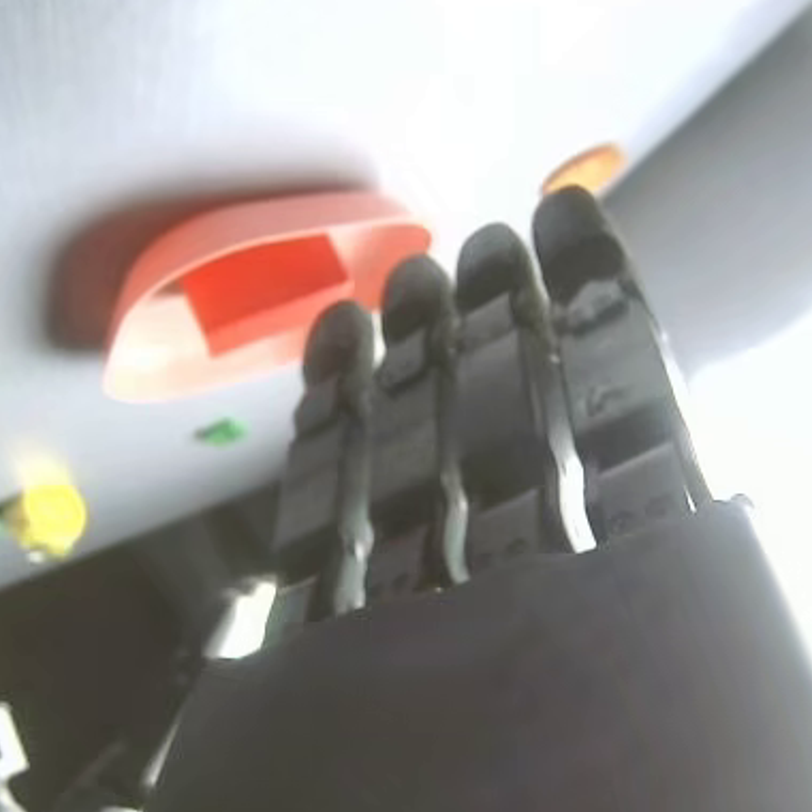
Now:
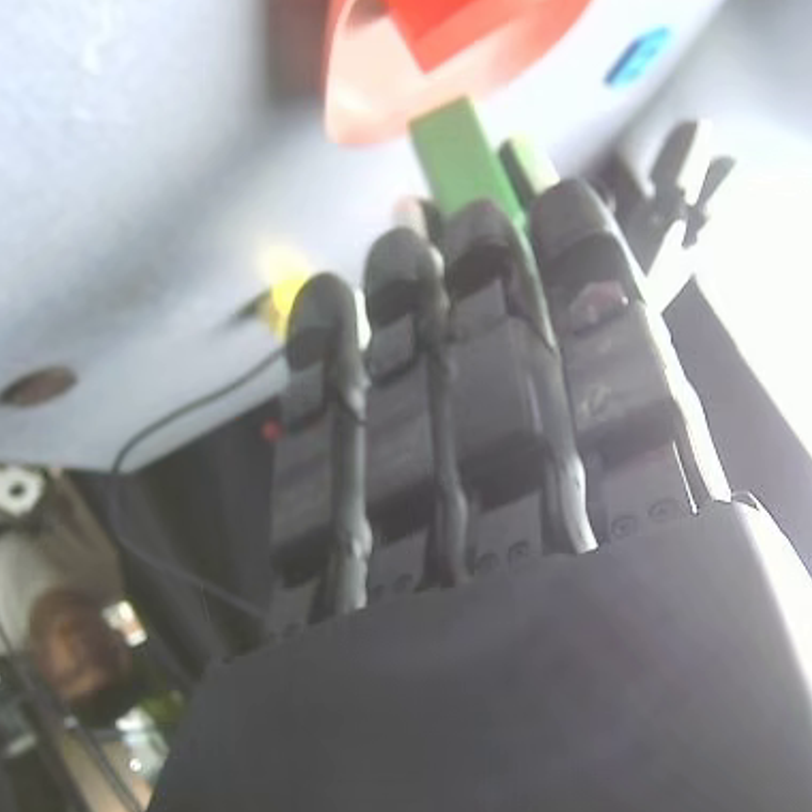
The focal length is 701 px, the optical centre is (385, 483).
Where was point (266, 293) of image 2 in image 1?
[17, 496]
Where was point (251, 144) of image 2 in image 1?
[19, 378]
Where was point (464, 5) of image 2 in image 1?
[255, 315]
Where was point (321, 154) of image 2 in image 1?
[99, 390]
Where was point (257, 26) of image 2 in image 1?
[41, 290]
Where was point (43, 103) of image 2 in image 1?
out of view
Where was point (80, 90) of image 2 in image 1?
out of view
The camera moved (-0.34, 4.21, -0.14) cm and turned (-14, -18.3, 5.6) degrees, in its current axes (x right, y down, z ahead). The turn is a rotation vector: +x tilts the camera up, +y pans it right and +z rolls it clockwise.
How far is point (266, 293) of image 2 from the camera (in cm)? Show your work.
Match in image 1: (17, 496)
Lens distortion: small
Corrected for the turn = (17, 496) rotated by (14, 18.3, -5.6) degrees = (260, 351)
Disparity in y = 351 - 293 = 58 px
Pixels from centre = 351 - 483 = -132 px
Depth = (focal length · move down - pixels from centre · move ahead) / disparity = (701 · 4.21 - (-132) · (-0.14)) / 58 = (2951.21 - 18.48) / 58 = 2932.73 / 58 = 50.6 cm
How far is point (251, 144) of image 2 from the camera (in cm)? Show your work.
Match in image 1: (19, 378)
Lens distortion: small
Corrected for the turn = (19, 378) rotated by (14, 18.3, -5.6) degrees = (242, 239)
Disparity in y = 239 - 144 = 95 px
Pixels from centre = 239 - 483 = -244 px
Depth = (focal length · move down - pixels from centre · move ahead) / disparity = (701 · 4.21 - (-244) · (-0.14)) / 95 = (2951.21 - 34.16) / 95 = 2917.05 / 95 = 30.7 cm
